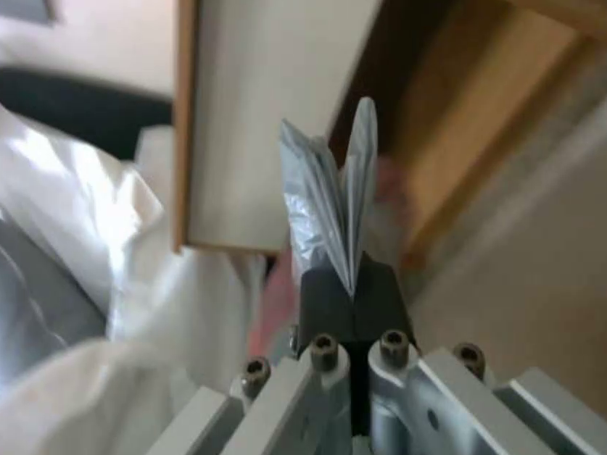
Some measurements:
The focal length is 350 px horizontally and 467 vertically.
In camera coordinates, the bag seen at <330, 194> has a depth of 13.1 cm.
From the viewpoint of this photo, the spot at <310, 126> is 39.8 cm away.
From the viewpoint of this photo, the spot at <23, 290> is 60.0 cm away.
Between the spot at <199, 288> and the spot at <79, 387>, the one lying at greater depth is the spot at <199, 288>.
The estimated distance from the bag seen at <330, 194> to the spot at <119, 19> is 67.8 cm.
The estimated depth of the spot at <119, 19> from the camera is 64.6 cm.
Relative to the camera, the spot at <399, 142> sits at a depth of 63.3 cm.
